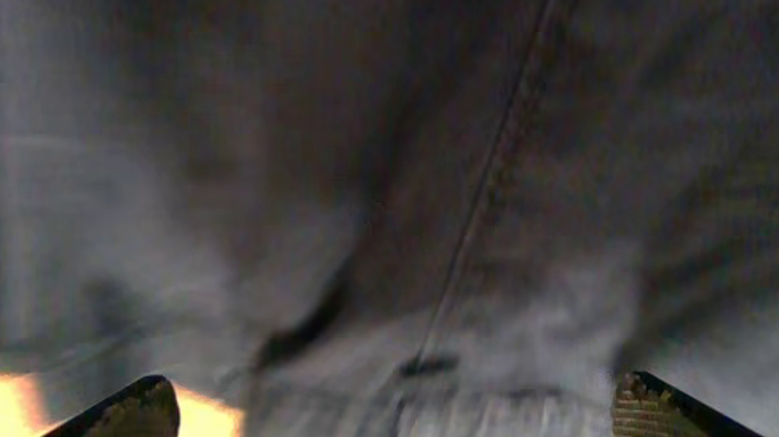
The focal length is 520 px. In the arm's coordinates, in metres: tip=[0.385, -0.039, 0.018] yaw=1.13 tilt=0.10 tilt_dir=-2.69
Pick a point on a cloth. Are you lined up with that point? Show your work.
Cloth: pixel (409, 176)
Spot straight below the gripper: (401, 317)
Gap right in the picture ≈ 0.001 m
Gap up in the picture ≈ 0.035 m
Picture right, in the arm's axes = (cos(yaw), sin(yaw)) = (cos(1.13), sin(1.13)) = (0.427, 0.904)
Picture up, in the arm's axes = (-sin(yaw), cos(yaw)) = (-0.904, 0.427)
Move = gap right * picture right + gap up * picture up = 0.001 * (0.427, 0.904) + 0.035 * (-0.904, 0.427) = (-0.031, 0.016) m
Target = tip + move = (0.385, -0.039) + (-0.031, 0.016) = (0.354, -0.023) m
Distance to move = sqrt((-0.031)^2 + 0.016^2) = 0.035 m
Lined up (within 0.02 m)? 0.035 >= 0.02, so no
